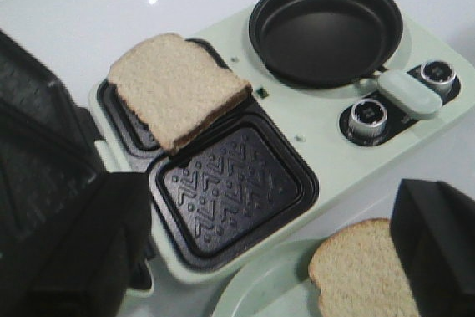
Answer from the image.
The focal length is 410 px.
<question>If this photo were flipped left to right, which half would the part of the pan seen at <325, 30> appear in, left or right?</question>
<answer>left</answer>
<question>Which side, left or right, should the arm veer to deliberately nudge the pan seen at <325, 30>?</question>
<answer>right</answer>
